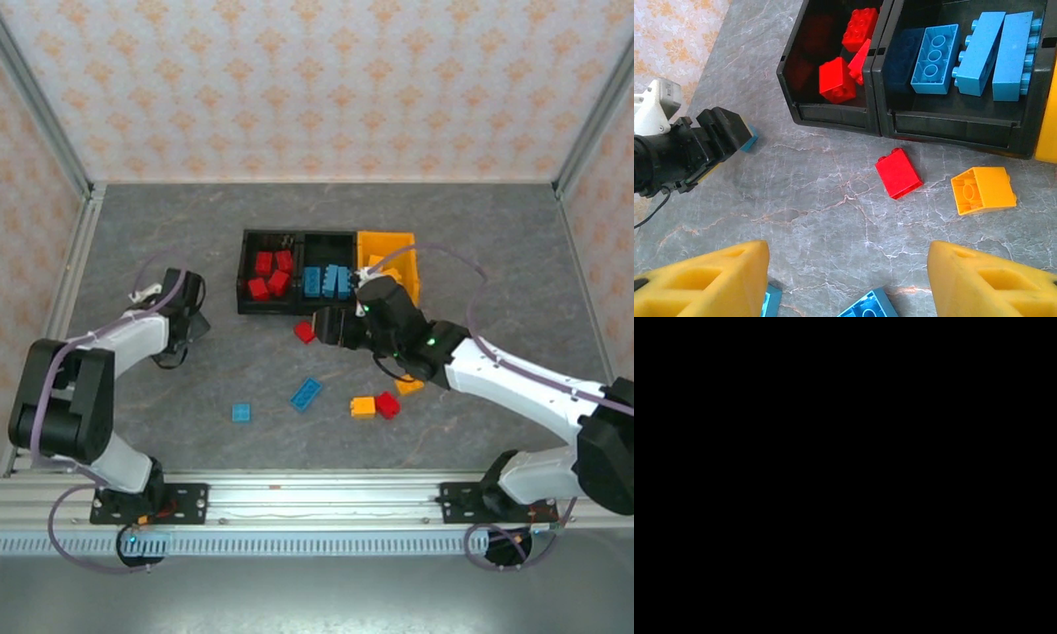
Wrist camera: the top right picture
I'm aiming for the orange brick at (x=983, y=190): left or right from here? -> right
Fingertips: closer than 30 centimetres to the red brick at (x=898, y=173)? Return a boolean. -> true
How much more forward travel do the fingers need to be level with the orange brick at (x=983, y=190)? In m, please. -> 0.091 metres
